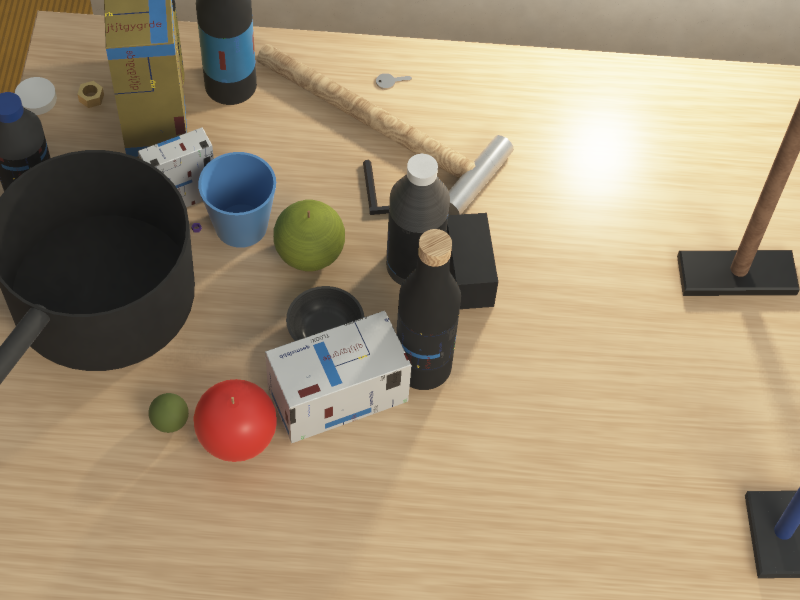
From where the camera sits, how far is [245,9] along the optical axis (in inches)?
65.63

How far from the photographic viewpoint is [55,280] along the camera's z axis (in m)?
1.65

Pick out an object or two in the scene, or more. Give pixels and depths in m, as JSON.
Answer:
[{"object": "ball", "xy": [168, 412], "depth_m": 1.533}]

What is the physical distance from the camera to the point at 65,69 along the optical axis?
1.80m

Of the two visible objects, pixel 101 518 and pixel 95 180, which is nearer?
pixel 101 518

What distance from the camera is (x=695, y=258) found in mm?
1677

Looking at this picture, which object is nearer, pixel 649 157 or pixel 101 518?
pixel 101 518

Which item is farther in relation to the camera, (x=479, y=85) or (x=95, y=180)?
(x=479, y=85)

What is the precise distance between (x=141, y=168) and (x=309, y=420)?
12.51 inches

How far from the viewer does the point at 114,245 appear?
1.67 m

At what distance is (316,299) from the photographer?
163.4cm

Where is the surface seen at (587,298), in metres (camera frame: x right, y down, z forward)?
(0.201, -0.002, 1.664)

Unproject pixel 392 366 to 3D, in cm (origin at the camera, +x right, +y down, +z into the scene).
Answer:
(-0.7, 6.5, 152.3)

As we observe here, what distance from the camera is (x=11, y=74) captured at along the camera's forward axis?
2.82 meters

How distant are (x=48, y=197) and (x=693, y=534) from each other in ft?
2.45

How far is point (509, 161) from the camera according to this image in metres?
1.75

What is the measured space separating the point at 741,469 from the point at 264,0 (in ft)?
3.25

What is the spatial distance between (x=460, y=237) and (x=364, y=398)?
0.21 metres
